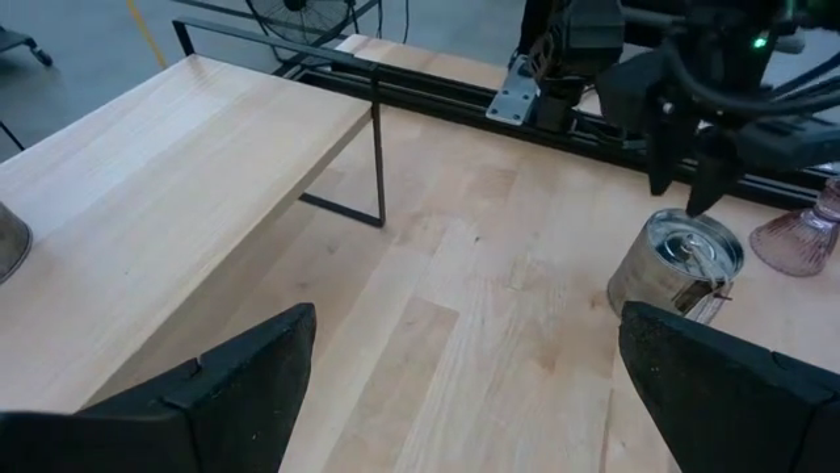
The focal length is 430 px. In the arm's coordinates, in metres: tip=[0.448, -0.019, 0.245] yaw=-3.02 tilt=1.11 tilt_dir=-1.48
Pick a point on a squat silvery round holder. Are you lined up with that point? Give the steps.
Squat silvery round holder: at (16, 234)
Where the gripper would land if it went straight down: below the image
Error right in the image ≈ -0.236 m
Error up in the image ≈ 0.104 m
Image right, in the arm's axes = (cos(yaw), sin(yaw)) = (cos(-3.02), sin(-3.02)) = (-0.993, -0.121)
Image up, in the arm's axes = (-sin(yaw), cos(yaw)) = (0.121, -0.993)
Move = error right * image right + error up * image up = -0.236 * (-0.993, -0.121) + 0.104 * (0.121, -0.993) = (0.247, -0.075) m
New position = tip + move = (0.448, -0.019) + (0.247, -0.075) = (0.695, -0.094) m
Distance to move = sqrt(0.247^2 + (-0.075)^2) = 0.258 m
Lined up (within 0.02 m)? 0.258 >= 0.02, so no
